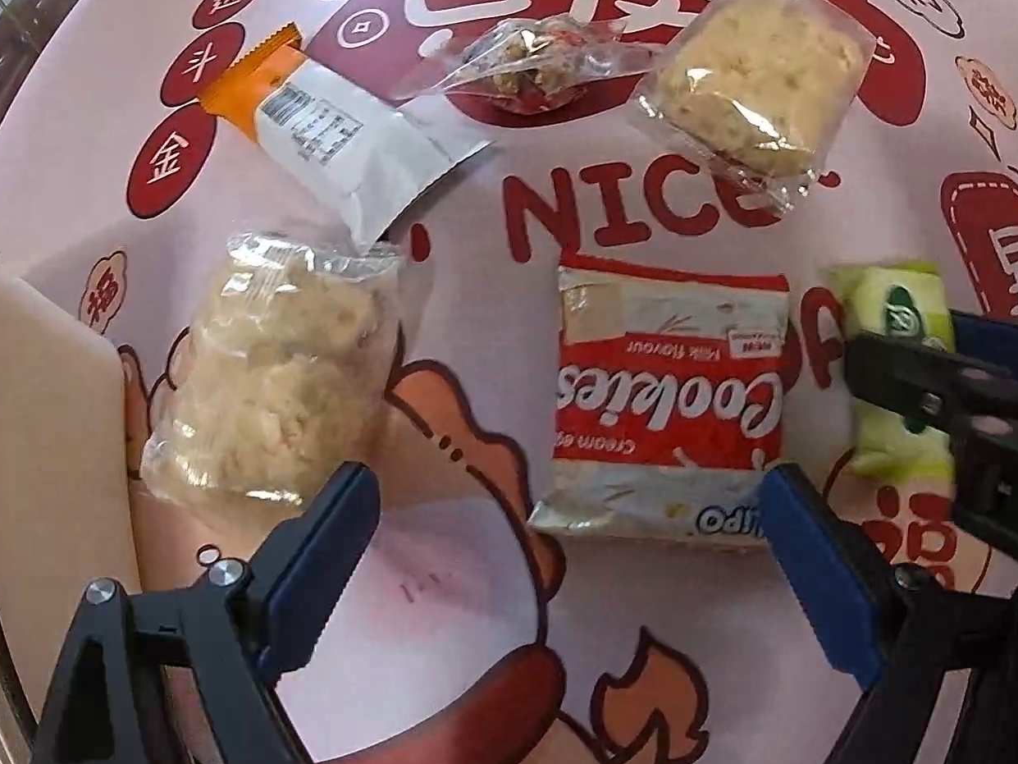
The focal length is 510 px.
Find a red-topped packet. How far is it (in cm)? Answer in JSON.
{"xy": [669, 362], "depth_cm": 12.6}
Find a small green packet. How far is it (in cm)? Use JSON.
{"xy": [887, 299], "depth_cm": 12.6}
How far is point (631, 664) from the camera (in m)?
0.114
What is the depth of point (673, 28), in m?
0.186
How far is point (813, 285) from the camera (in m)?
0.149
